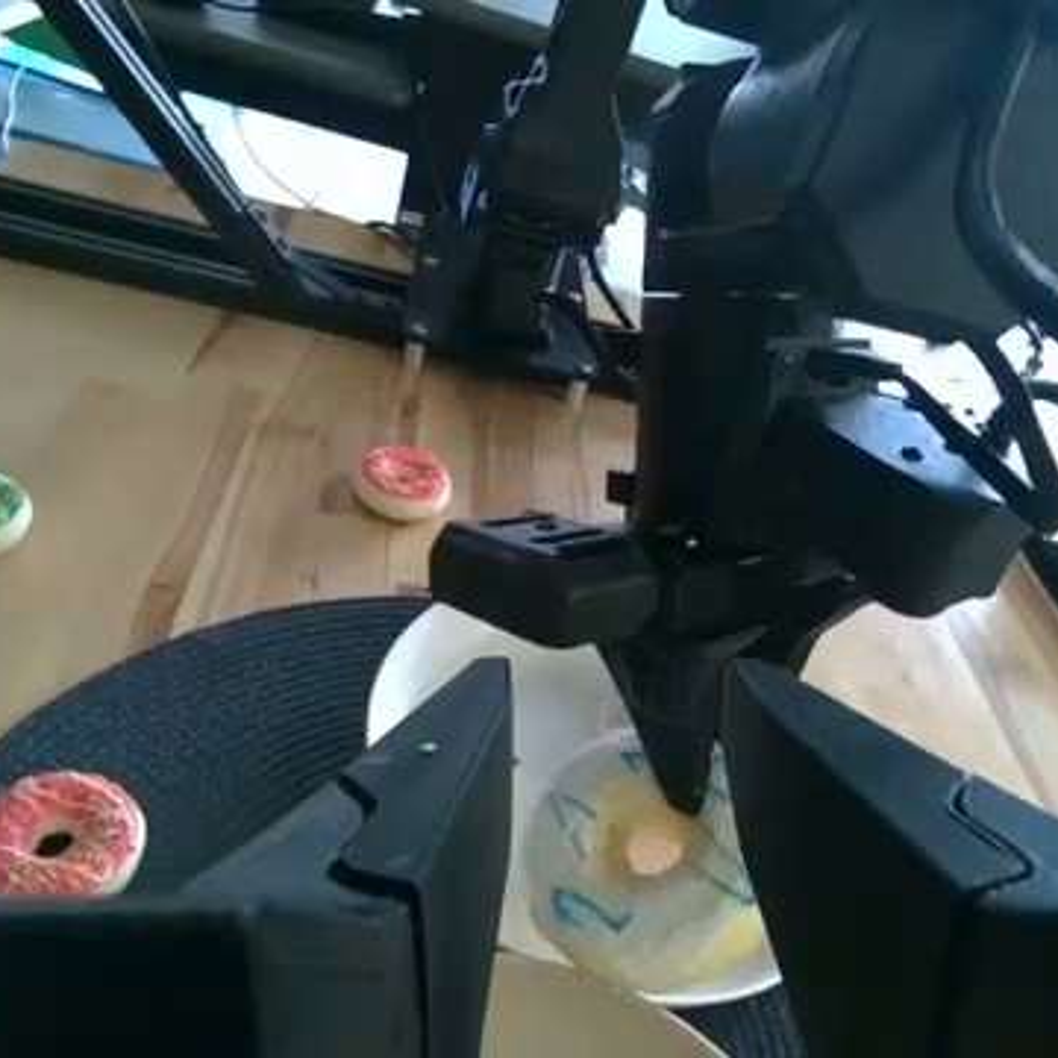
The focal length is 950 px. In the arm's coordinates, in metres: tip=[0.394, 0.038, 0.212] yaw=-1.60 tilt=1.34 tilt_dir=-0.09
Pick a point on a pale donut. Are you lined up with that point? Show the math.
Pale donut: at (648, 912)
Going straight down, the gripper lands: below the picture
Offset right in the picture ≈ 0.068 m
Offset up in the picture ≈ 0.101 m
Picture right, in the arm's axes = (cos(yaw), sin(yaw)) = (cos(-1.60), sin(-1.60)) = (-0.029, -1.000)
Picture up, in the arm's axes = (-sin(yaw), cos(yaw)) = (1.000, -0.029)
Move = offset right × picture right + offset up × picture up = 0.068 × (-0.029, -1.000) + 0.101 × (1.000, -0.029) = (0.099, -0.071) m
Goal = tip + move = (0.394, 0.038) + (0.099, -0.071) = (0.493, -0.033) m
Length of the move = √(0.099² + (-0.071)²) = 0.122 m
Lined up (within 0.02 m)? 0.122 ≥ 0.02, so no
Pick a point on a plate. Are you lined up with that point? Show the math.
Plate: at (568, 706)
Going straight down, the gripper lands: below the picture
Offset right in the picture ≈ 0.051 m
Offset up in the picture ≈ 0.215 m
Picture right, in the arm's axes = (cos(yaw), sin(yaw)) = (cos(-1.60), sin(-1.60)) = (-0.029, -1.000)
Picture up, in the arm's axes = (-sin(yaw), cos(yaw)) = (1.000, -0.029)
Move = offset right × picture right + offset up × picture up = 0.051 × (-0.029, -1.000) + 0.215 × (1.000, -0.029) = (0.214, -0.057) m
Goal = tip + move = (0.394, 0.038) + (0.214, -0.057) = (0.608, -0.019) m
Length of the move = √(0.214² + (-0.057)²) = 0.221 m
Lined up (within 0.02 m)? 0.221 ≥ 0.02, so no
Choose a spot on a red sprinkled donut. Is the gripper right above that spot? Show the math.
Red sprinkled donut: at (60, 836)
Going straight down, the gripper lands: below the picture
Offset right in the picture ≈ -0.117 m
Offset up in the picture ≈ 0.108 m
Picture right, in the arm's axes = (cos(yaw), sin(yaw)) = (cos(-1.60), sin(-1.60)) = (-0.029, -1.000)
Picture up, in the arm's axes = (-sin(yaw), cos(yaw)) = (1.000, -0.029)
Move = offset right × picture right + offset up × picture up = -0.117 × (-0.029, -1.000) + 0.108 × (1.000, -0.029) = (0.111, 0.114) m
Goal = tip + move = (0.394, 0.038) + (0.111, 0.114) = (0.505, 0.152) m
Length of the move = √(0.111² + 0.114²) = 0.159 m
Lined up (within 0.02 m)? 0.159 ≥ 0.02, so no
